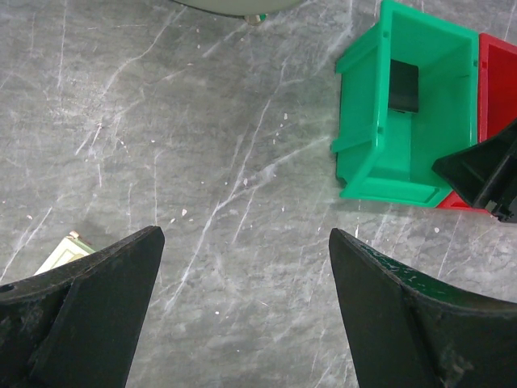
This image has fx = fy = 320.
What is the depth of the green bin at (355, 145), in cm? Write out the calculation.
Real size ≈ 13.1 cm
Edge pixels: (341, 99), (477, 107)
Apparent size = √((477 − 341)² + (107 − 99)²) = 136 px
Depth = focal length × real size / apparent size = 320 × 13.1 / 136 = 30.8 cm
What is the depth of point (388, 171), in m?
0.367
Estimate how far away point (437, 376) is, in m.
0.068
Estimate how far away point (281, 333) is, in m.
0.324
